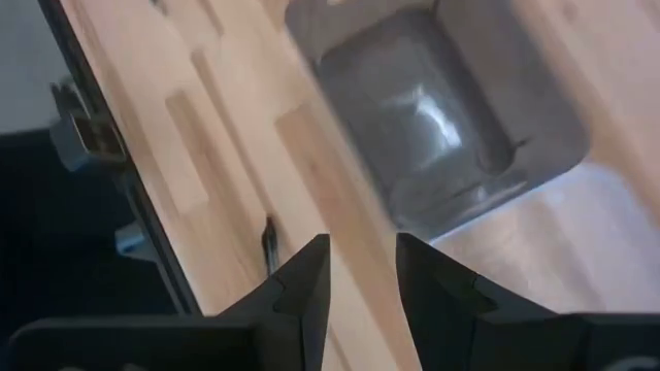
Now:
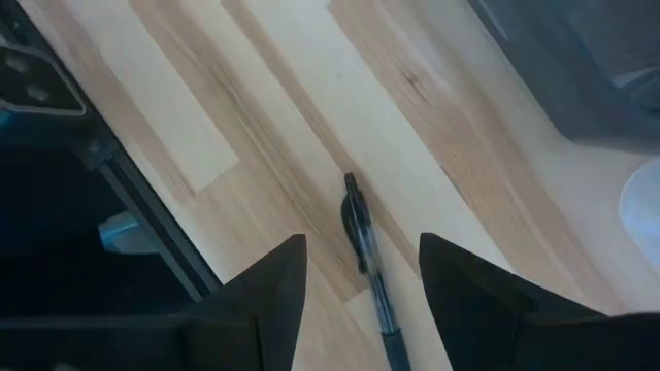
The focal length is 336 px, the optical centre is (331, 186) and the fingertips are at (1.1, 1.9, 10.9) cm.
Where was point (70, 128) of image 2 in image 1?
[116, 167]
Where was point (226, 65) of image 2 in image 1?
[210, 140]
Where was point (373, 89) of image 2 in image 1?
[290, 168]
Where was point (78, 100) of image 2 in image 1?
[122, 149]
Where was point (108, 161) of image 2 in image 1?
[130, 187]
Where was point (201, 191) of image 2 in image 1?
[183, 215]
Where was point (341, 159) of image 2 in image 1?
[266, 206]
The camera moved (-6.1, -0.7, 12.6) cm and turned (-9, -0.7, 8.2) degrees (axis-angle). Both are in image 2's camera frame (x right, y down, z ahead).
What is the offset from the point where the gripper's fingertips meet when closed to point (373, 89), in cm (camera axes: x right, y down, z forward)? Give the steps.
In image 1: (290, 168)
Lens distortion: small
Corrected for the turn = (290, 168) rotated by (9, 0.7, -8.2) degrees = (287, 120)
Disparity in x = 287 - 373 = -86 px
Pixels from centre = 287 - 331 = -44 px
Depth = (focal length * move right - pixels from centre * move ahead) / disparity = (336 * (-6.1) - (-44) * 12.6) / (-86) = (-2049.6 - (-554.4)) / (-86) = -1495.2 / (-86) = 17.4 cm
Right of the camera = (x - centre x) * depth / focal length = (373 - 331) * 17.4 / 336 = 2.2 cm
Down from the camera = (y - centre y) * depth / focal length = (89 - 186) * 17.4 / 336 = -5.0 cm
From the fingertips = (right, down, depth) - fingertips = (2.2, -5.0, 17.4) - (1.1, 1.9, 10.9) = (1.1, -6.9, 6.5) cm
If I closed now, would that point be between the fingertips? no
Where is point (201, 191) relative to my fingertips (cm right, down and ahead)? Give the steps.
In image 1: (183, 215)
Lens distortion: small, but the shift is too small to rely on once the turn is undone
Depth by eye ≈ 19.3 cm
Right of the camera = (x - centre x) * depth / focal length = (201 - 331) * 19.3 / 336 = -7.5 cm
Down from the camera = (y - centre y) * depth / focal length = (191 - 186) * 19.3 / 336 = 0.3 cm
From the fingertips = (right, down, depth) - fingertips = (-7.5, 0.3, 19.3) - (1.1, 1.9, 10.9) = (-8.6, -1.6, 8.4) cm
If I closed now, would that point be between the fingertips? no
